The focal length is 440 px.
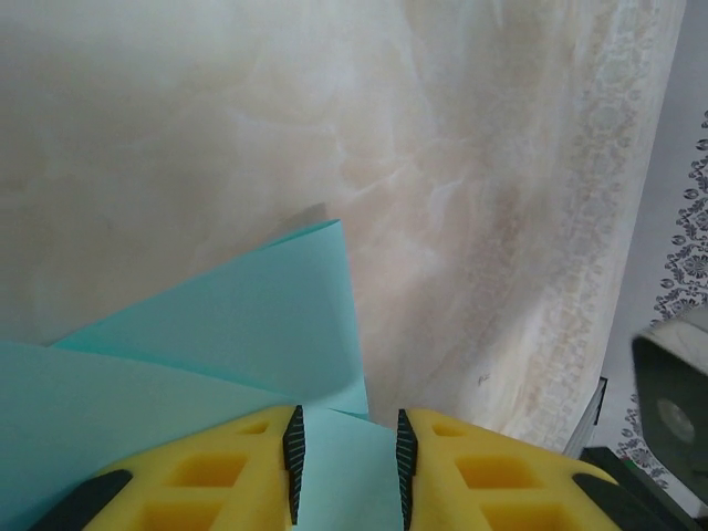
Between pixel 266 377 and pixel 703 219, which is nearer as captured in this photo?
pixel 266 377

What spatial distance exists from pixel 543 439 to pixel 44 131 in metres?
0.398

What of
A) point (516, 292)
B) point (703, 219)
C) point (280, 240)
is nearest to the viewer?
point (280, 240)

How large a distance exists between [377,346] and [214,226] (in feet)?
0.213

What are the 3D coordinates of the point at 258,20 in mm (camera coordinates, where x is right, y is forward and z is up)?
(-15, 71, 41)

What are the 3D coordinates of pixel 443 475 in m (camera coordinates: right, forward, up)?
(0.014, 0.064, -0.031)

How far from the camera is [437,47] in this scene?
113 millimetres

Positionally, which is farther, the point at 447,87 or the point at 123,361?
the point at 447,87

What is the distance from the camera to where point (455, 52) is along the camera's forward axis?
120 millimetres

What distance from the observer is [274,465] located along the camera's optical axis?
0.232 ft

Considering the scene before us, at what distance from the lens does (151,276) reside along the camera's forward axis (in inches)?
2.63

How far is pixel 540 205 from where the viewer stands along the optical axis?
21.1cm

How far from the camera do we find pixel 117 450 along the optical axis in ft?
0.221

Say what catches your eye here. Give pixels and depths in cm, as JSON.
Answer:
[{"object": "paper", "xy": [222, 332], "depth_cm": 7.9}]

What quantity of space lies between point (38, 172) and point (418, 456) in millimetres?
71

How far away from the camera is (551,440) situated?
39.0cm

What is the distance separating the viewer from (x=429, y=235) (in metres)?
0.132

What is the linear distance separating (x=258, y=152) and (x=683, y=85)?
65.7 cm
